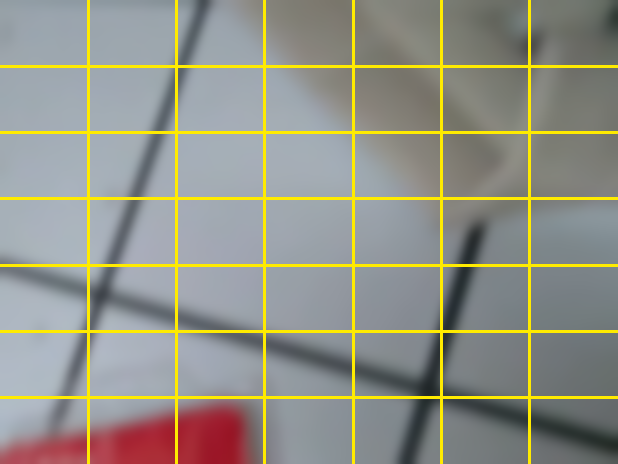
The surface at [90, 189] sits 22.8cm from the camera.
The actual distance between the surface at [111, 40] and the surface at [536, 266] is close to 15.3cm.
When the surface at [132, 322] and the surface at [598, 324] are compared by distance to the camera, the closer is the surface at [598, 324].
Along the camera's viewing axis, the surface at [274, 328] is 19.3cm out.
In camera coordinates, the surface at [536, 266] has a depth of 17.8cm.
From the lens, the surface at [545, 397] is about 16.7cm away.
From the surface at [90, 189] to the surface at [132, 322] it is 4.8cm.
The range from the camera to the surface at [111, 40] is 24.5cm.
